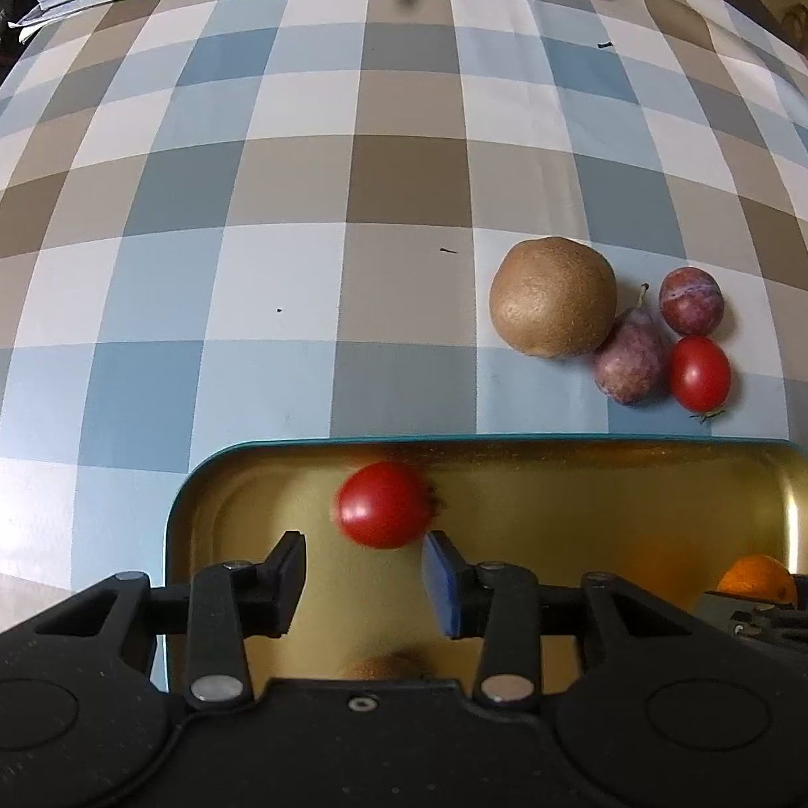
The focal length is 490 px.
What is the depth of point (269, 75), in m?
0.260
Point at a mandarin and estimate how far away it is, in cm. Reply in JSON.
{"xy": [758, 579], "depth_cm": 14.1}
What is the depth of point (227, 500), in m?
0.209
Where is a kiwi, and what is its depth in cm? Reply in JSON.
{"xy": [553, 296], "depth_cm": 17.8}
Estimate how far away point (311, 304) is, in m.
0.228
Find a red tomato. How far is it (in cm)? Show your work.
Location: (382, 505)
Edge pixels: (339, 528), (428, 484)
Apparent size = √((428 - 339)² + (528 - 484)²) = 99 px
Actual size ≈ 3.9 cm
Depth = focal length × actual size / apparent size = 490 × 3.9 / 99 = 19.3 cm
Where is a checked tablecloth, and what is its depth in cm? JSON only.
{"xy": [295, 229], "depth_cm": 23.6}
